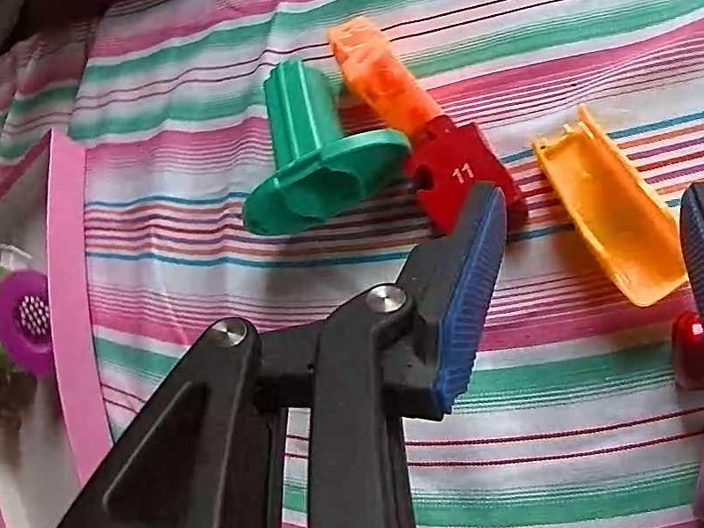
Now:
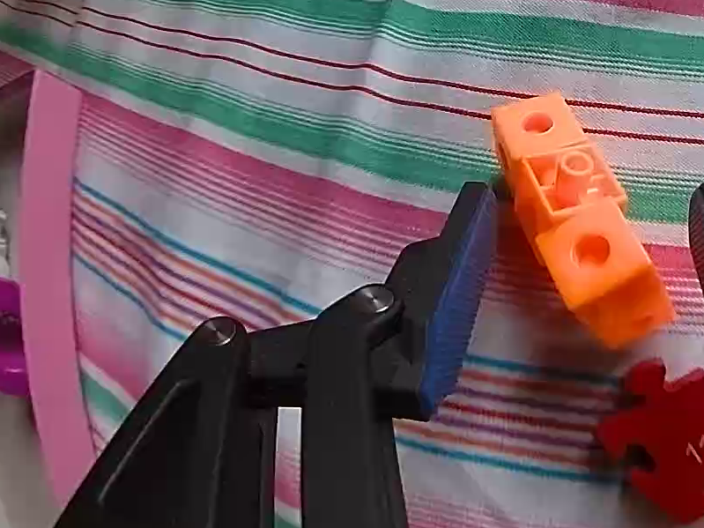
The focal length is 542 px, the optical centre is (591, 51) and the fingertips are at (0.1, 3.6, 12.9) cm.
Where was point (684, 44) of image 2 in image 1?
out of view
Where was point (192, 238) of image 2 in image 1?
[171, 188]
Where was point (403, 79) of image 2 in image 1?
[286, 53]
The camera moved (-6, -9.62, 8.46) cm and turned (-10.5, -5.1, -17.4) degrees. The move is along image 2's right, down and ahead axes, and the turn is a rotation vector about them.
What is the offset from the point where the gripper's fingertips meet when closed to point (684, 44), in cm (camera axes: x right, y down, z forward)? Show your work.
In image 1: out of view, so can't triangulate
Estimated depth ≈ 16.4 cm
Right of the camera = (x - centre x) * depth / focal length = (684 - 591) * 16.4 / 542 = 2.8 cm
Down from the camera = (y - centre y) * depth / focal length = (44 - 51) * 16.4 / 542 = -0.2 cm
Offset = (right, down, depth) - fingertips = (2.8, -0.2, 16.4) - (0.1, 3.6, 12.9) = (2.7, -3.8, 3.5) cm
Between the fingers? no
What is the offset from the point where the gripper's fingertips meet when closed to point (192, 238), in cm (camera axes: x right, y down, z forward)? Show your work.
In image 1: (171, 188)
Lens distortion: too large to triangulate
Estimated depth ≈ 14.1 cm
Right of the camera ≈ -13.8 cm
Down from the camera ≈ 6.4 cm
Offset = (right, down, depth) - fingertips = (-13.8, 6.4, 14.1) - (0.1, 3.6, 12.9) = (-13.9, 2.8, 1.2) cm
Between the fingers? no
